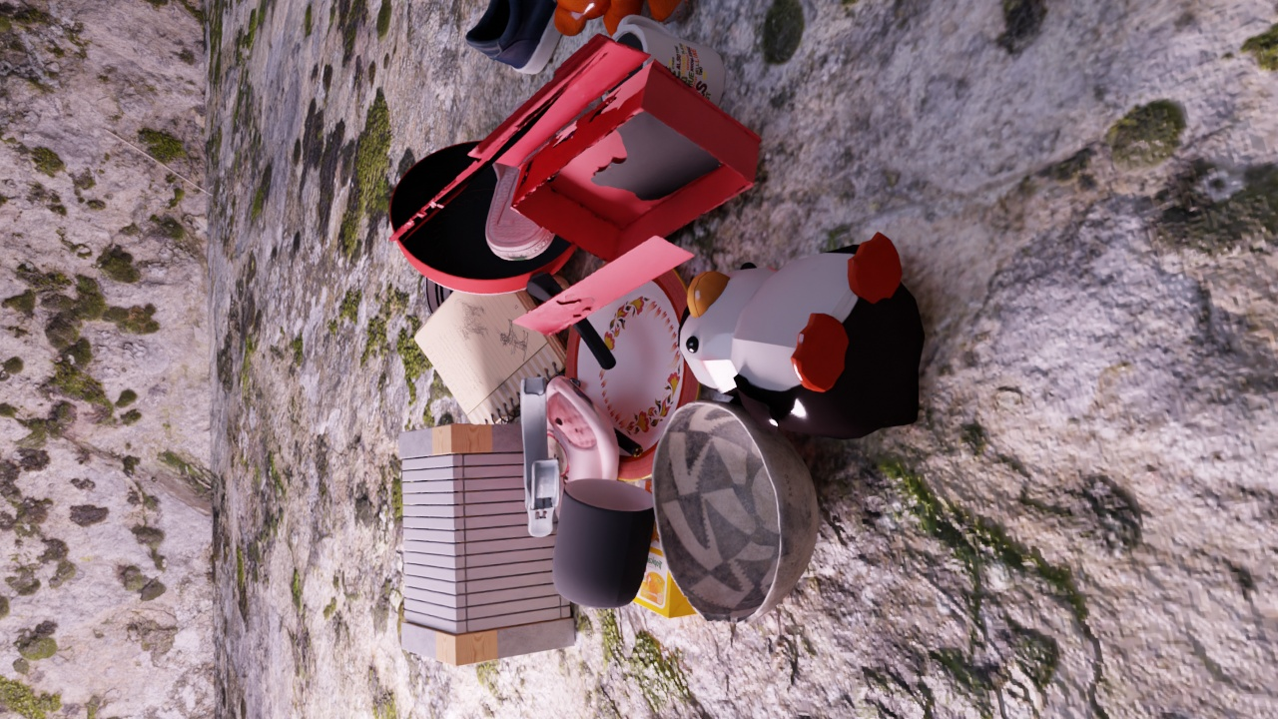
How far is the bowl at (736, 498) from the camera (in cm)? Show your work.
Edges: (734, 406), (734, 622)
Real size ≈ 17.3 cm
Size in the image = 622 - 406 = 216 px
Focal length ≈ 920 px
Depth = focal length * real size / size in the image = 920 * 17.3 / 216 = 73.7 cm
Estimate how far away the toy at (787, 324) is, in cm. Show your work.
Edges: (679, 336), (924, 336)
Real size ≈ 18.2 cm
Size in the image = 924 - 679 = 245 px
Depth = focal length * real size / size in the image = 920 * 18.2 / 245 = 68.3 cm
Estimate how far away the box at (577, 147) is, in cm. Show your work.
Edges: (398, 242), (616, 40)
Real size ≈ 25.1 cm
Size in the image = sqrt((616 - 398)^2 + (242 - 40)^2) = 297 px
Depth = focal length * real size / size in the image = 920 * 25.1 / 297 = 77.8 cm
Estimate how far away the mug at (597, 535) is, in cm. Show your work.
Edges: (601, 478), (601, 608)
Real size ≈ 11.9 cm
Size in the image = 608 - 478 = 130 px
Depth = focal length * real size / size in the image = 920 * 11.9 / 130 = 84.2 cm
